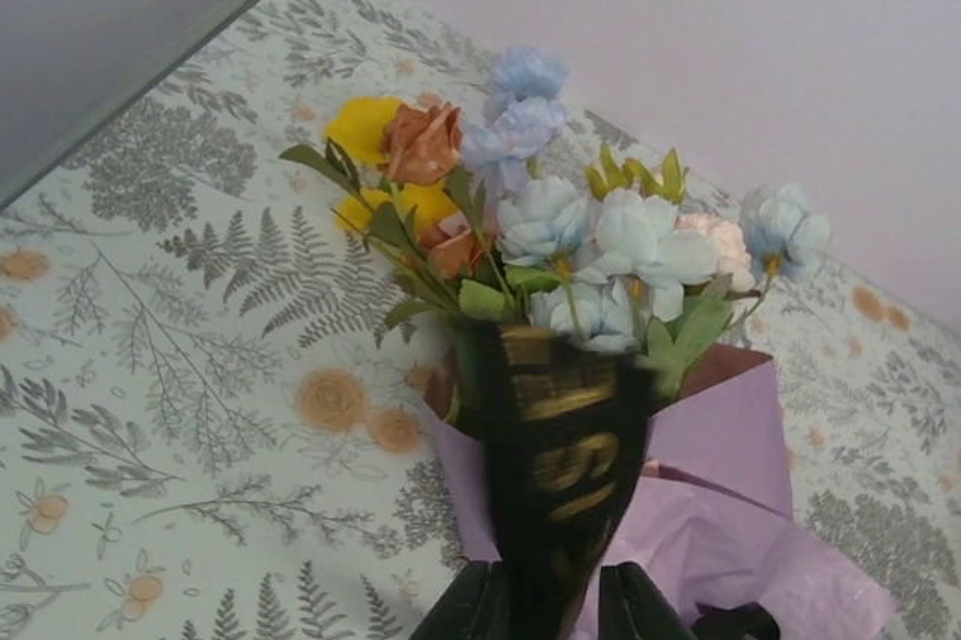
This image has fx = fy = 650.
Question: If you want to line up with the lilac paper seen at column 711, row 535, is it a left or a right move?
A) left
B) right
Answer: B)

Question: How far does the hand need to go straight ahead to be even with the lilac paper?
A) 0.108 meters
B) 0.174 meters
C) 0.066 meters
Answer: B)

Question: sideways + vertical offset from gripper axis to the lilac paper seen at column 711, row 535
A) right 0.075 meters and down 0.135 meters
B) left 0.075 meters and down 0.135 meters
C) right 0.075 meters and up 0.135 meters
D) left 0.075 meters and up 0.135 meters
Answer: A)

